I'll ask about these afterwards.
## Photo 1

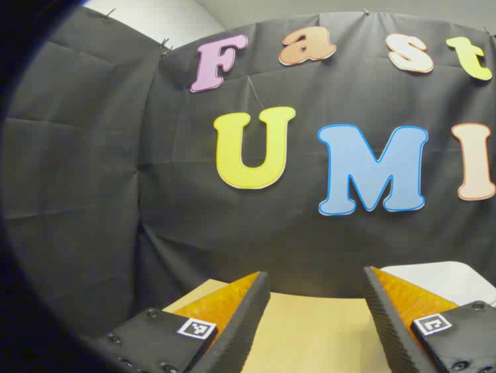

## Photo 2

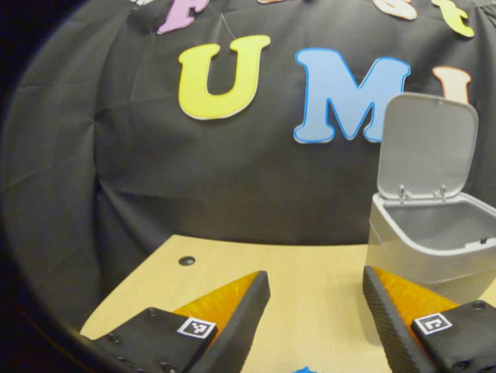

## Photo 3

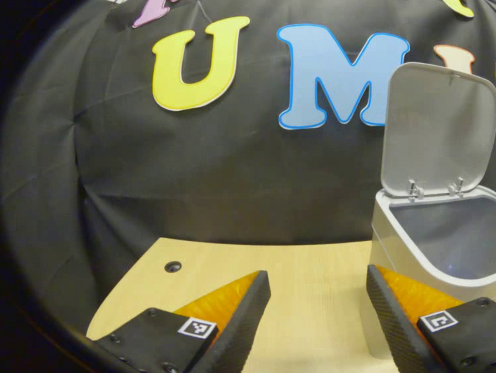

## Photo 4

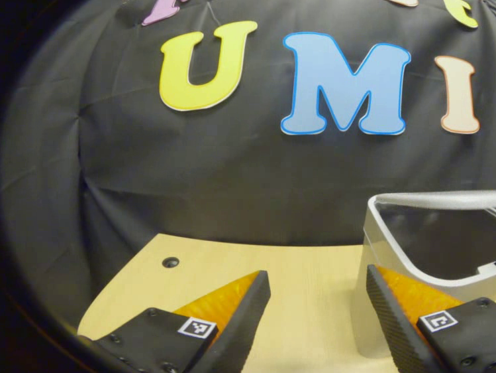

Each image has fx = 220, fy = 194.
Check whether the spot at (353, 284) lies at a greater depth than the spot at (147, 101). No
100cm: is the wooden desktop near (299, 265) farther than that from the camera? No
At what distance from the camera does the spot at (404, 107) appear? 44.3cm
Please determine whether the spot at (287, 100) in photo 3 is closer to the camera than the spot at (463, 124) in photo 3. No
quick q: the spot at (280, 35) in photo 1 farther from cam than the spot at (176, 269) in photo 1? No
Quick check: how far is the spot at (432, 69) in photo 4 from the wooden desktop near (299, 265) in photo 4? 81.8cm
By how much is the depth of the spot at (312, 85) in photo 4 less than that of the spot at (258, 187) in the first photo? 14.7cm
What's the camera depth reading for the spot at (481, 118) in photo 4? 33.3cm
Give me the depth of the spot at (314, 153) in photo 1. 57.2cm
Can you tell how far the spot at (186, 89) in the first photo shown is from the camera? 73.1cm
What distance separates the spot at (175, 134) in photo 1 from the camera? 73.9cm
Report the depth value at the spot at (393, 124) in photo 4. 46.4cm
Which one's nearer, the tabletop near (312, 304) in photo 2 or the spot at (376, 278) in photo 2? The spot at (376, 278) in photo 2
